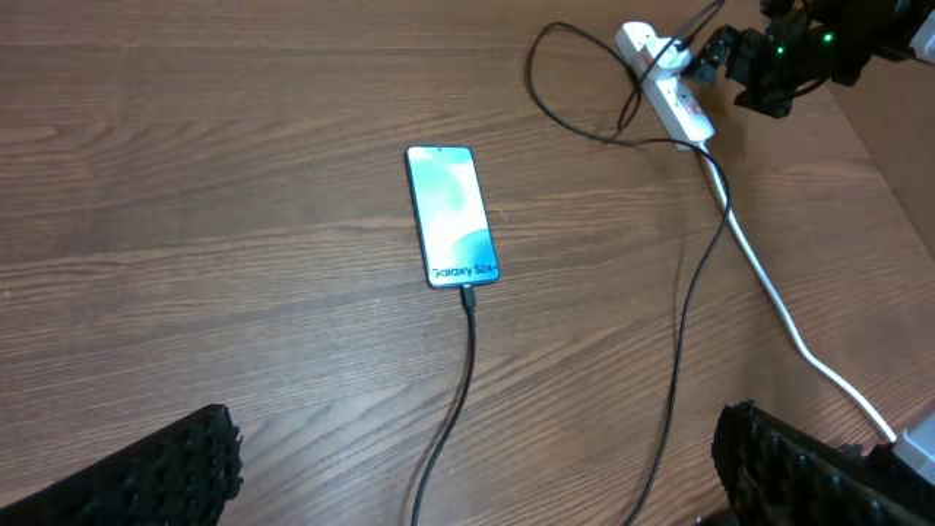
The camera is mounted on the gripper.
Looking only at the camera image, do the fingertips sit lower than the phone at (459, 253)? yes
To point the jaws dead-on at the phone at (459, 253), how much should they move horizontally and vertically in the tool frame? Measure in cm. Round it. left by 1 / down by 13
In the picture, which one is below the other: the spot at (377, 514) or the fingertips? the spot at (377, 514)
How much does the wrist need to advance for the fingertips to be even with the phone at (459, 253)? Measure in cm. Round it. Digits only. 36
